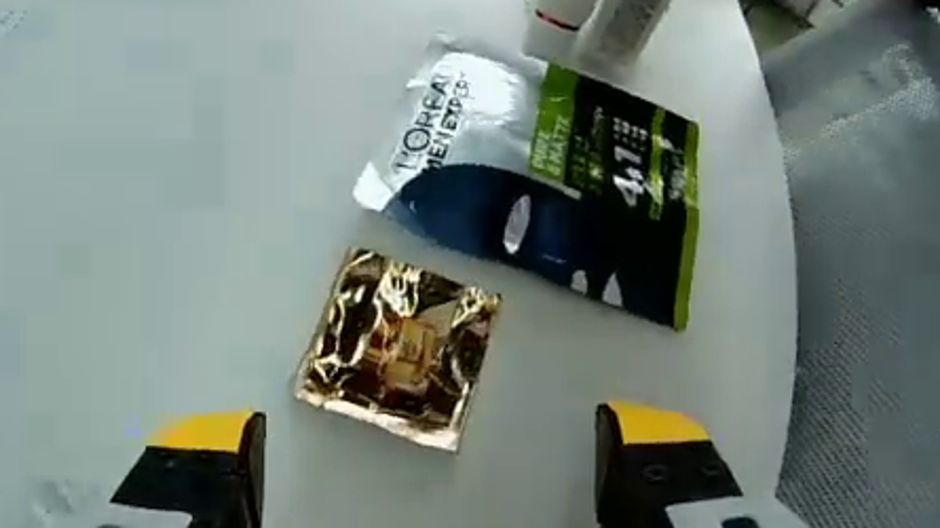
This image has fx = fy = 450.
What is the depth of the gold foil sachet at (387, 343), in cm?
17.0
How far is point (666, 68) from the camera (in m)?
0.239
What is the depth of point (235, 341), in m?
0.159
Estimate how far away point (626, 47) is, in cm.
20.4
